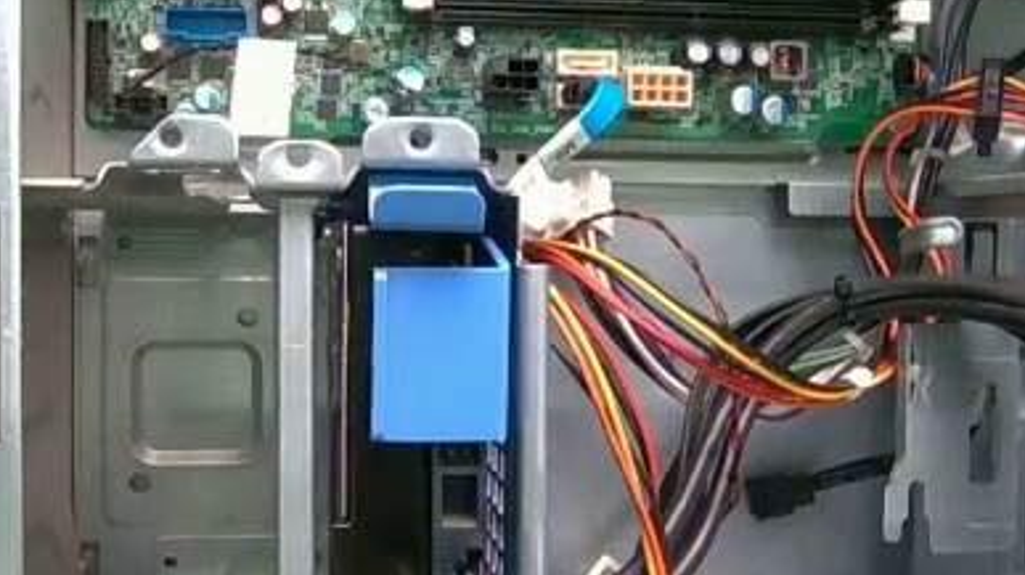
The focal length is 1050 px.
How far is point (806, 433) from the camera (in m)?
0.322
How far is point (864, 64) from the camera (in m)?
0.307
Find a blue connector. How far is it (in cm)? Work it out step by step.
Pixel: (189, 25)
Endpoints: (162, 25), (247, 25)
Span in the image = 247 - 162 = 85 px
Real span ≈ 2.3 cm
Depth = focal length × real span / span in the image = 1050 × 2.3 / 85 = 28.4 cm
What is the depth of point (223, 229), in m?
0.302
